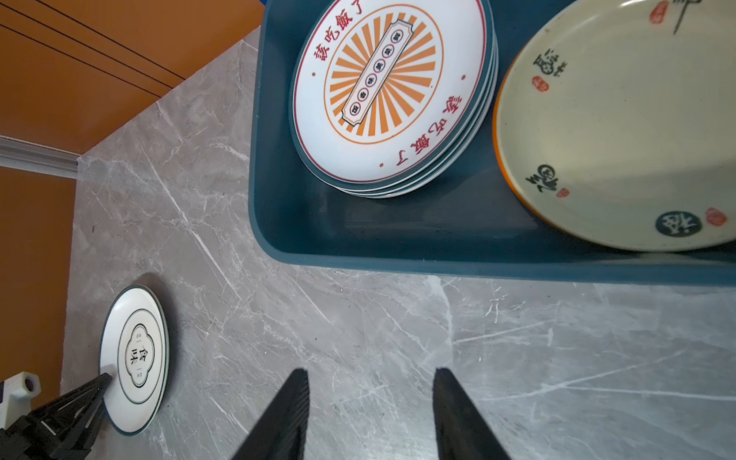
[INFO] closer to viewer the surface at 403,141 vs the dark teal plastic bin seen at 414,265: the dark teal plastic bin seen at 414,265
[INFO] lens-to-cream plate seen at 643,109 distance: 0.17 meters
[INFO] farther one between the surface at 186,241 and the orange-sunburst plate seen at 392,73: the surface at 186,241
[INFO] the surface at 30,7 or the surface at 633,194 farther away: the surface at 30,7
